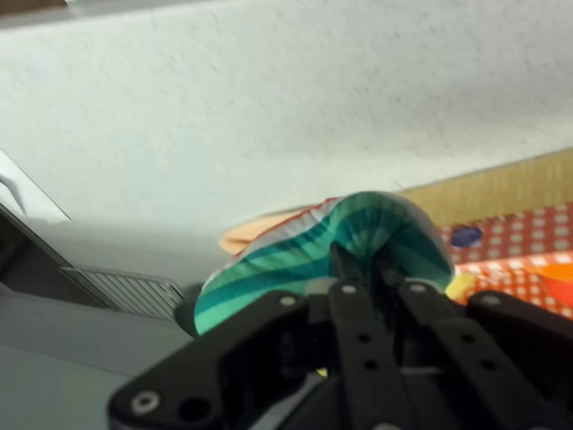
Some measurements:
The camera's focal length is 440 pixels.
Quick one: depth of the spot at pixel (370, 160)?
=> ~0.338 m
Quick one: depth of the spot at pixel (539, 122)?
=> ~0.274 m
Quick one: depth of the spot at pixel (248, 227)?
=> ~0.457 m
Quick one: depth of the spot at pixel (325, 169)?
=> ~0.360 m
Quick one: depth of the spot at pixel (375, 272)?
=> ~0.149 m
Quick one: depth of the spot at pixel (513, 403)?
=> ~0.077 m
